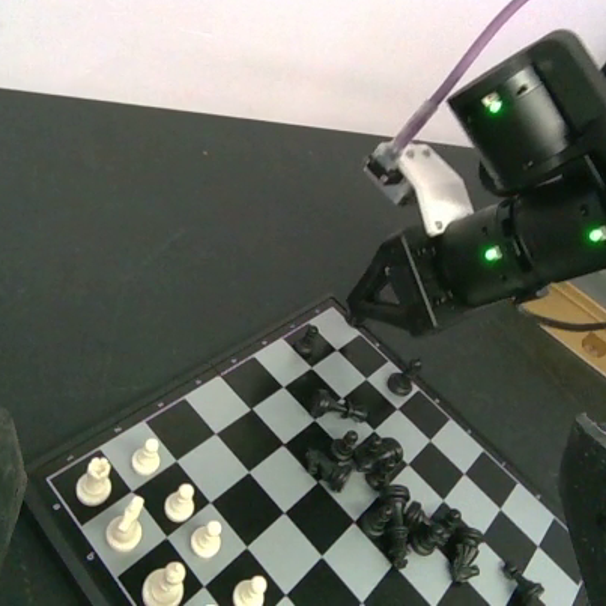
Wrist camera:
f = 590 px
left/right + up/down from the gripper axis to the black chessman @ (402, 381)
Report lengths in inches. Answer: Move the gripper 3 inches right and 8 inches down.
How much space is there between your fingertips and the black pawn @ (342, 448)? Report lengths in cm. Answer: 31 centimeters from the fingertips.
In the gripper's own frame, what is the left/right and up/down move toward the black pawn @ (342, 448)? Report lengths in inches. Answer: The in-plane displacement from the gripper axis to the black pawn @ (342, 448) amounts to 1 inch right and 8 inches down.
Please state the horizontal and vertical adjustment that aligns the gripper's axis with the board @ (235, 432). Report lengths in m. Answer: The in-plane displacement from the gripper axis to the board @ (235, 432) amounts to 0.04 meters left and 0.20 meters down.
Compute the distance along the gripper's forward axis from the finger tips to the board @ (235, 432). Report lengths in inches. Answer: The board @ (235, 432): 8 inches.
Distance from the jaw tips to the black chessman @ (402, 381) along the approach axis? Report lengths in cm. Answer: 29 centimeters more.
